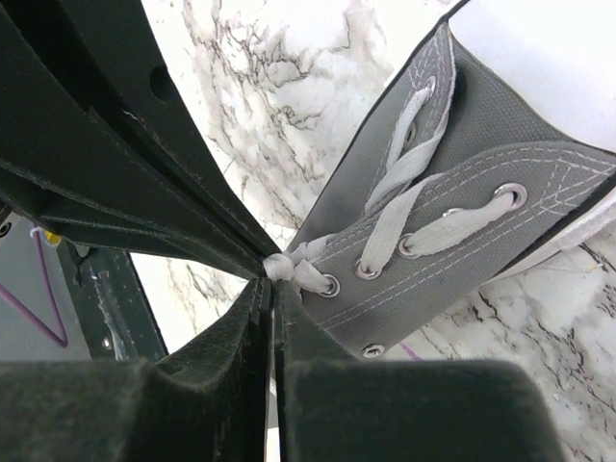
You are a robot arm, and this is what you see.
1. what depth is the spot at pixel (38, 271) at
Around 481mm.
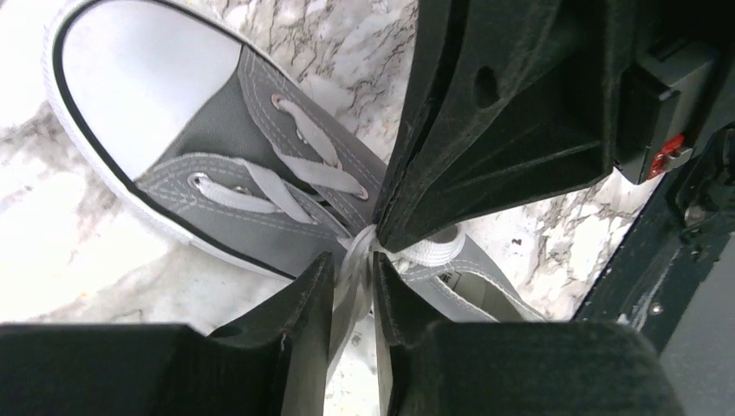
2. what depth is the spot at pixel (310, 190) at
Around 156mm.
